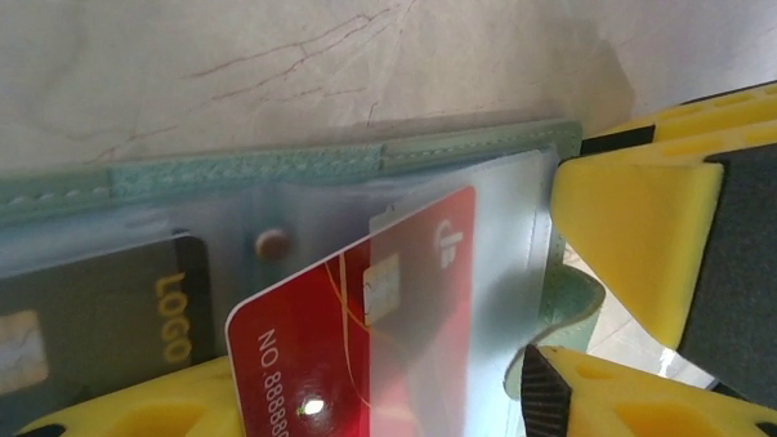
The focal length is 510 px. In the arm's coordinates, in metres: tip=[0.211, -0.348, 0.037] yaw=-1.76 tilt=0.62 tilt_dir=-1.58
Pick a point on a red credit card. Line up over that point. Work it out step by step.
Red credit card: pixel (387, 360)
Where the gripper would land: (392, 356)
Offset right in the image ≈ -0.001 m
Offset up in the image ≈ 0.000 m
Image right, in the arm's axes = (cos(yaw), sin(yaw)) = (cos(-1.76), sin(-1.76)) = (-0.188, -0.982)
Image up, in the arm's axes = (-sin(yaw), cos(yaw)) = (0.982, -0.188)
Move = offset right × image right + offset up × image up = -0.001 × (-0.188, -0.982) + 0.000 × (0.982, -0.188) = (0.000, 0.001) m
New position = tip + move = (0.211, -0.348) + (0.000, 0.001) = (0.211, -0.347) m
Distance to move = √(0.000² + 0.001²) = 0.001 m
Lined up already (within 0.02 m)? 0.001 < 0.02, so yes
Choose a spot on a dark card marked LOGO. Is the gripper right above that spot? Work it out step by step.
Dark card marked LOGO: pixel (116, 322)
Where the gripper would land: (392, 356)
Offset right in the image ≈ -0.042 m
Offset up in the image ≈ 0.019 m
Image right, in the arm's axes = (cos(yaw), sin(yaw)) = (cos(-1.76), sin(-1.76)) = (-0.188, -0.982)
Image up, in the arm's axes = (-sin(yaw), cos(yaw)) = (0.982, -0.188)
Move = offset right × image right + offset up × image up = -0.042 × (-0.188, -0.982) + 0.019 × (0.982, -0.188) = (0.027, 0.038) m
New position = tip + move = (0.211, -0.348) + (0.027, 0.038) = (0.238, -0.310) m
Distance to move = √(0.027² + 0.038²) = 0.047 m
Lined up (within 0.02 m)? 0.047 ≥ 0.02, so no
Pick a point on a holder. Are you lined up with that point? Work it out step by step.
Holder: pixel (258, 178)
Where the gripper would land: (392, 356)
Offset right in the image ≈ -0.018 m
Offset up in the image ≈ 0.036 m
Image right, in the arm's axes = (cos(yaw), sin(yaw)) = (cos(-1.76), sin(-1.76)) = (-0.188, -0.982)
Image up, in the arm's axes = (-sin(yaw), cos(yaw)) = (0.982, -0.188)
Move = offset right × image right + offset up × image up = -0.018 × (-0.188, -0.982) + 0.036 × (0.982, -0.188) = (0.039, 0.011) m
New position = tip + move = (0.211, -0.348) + (0.039, 0.011) = (0.250, -0.337) m
Distance to move = √(0.039² + 0.011²) = 0.041 m
Lined up (within 0.02 m)? 0.041 ≥ 0.02, so no
